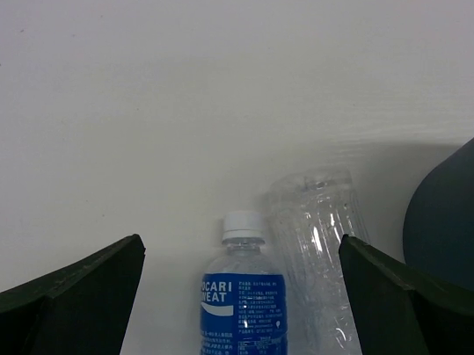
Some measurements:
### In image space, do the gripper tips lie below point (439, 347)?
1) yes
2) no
2) no

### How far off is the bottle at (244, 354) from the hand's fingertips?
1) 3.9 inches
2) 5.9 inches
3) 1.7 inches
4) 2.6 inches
1) 3.9 inches

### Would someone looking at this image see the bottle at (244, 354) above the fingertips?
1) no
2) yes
1) no

